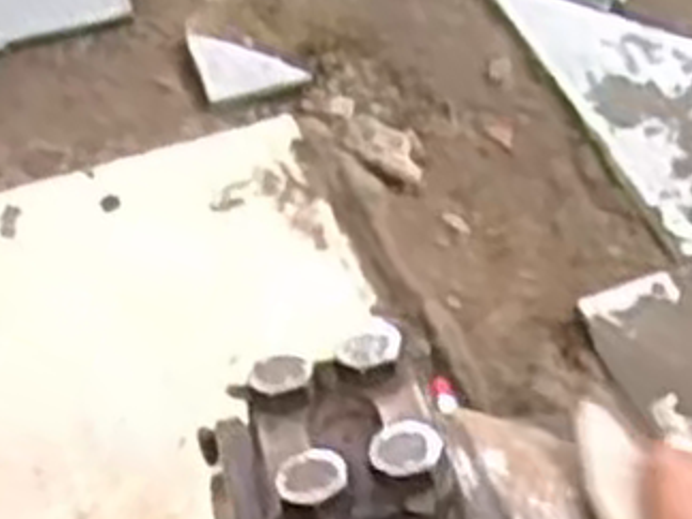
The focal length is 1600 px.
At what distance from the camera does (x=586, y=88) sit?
3.332 ft

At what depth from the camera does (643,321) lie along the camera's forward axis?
0.914 metres

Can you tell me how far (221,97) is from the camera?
1.016 m

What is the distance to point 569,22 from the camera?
3.441ft

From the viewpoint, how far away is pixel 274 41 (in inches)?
41.26

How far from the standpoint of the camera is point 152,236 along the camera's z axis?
0.954 metres

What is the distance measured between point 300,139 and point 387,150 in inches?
2.16

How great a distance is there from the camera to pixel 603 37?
1.039 m

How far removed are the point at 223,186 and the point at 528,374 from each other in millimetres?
221

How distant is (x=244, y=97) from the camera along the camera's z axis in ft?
3.342

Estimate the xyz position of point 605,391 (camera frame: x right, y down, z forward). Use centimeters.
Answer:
(14.5, 7.4, 89.0)

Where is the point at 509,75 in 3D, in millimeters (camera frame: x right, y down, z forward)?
(105, -118, 1029)

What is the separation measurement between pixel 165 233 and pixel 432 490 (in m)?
0.572

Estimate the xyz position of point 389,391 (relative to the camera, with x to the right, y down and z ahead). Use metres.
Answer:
(0.012, 0.036, 0.435)

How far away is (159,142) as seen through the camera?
994 mm
